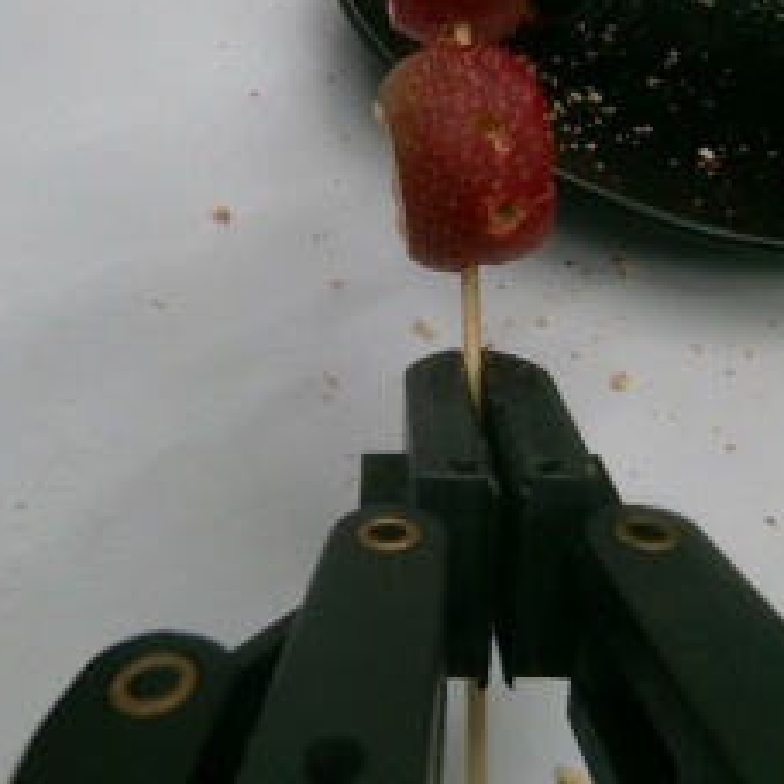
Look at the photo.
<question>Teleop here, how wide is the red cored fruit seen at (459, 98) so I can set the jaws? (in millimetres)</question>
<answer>Roughly 18 mm</answer>
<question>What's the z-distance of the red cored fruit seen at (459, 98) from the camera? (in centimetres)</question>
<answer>Roughly 8.0 cm</answer>
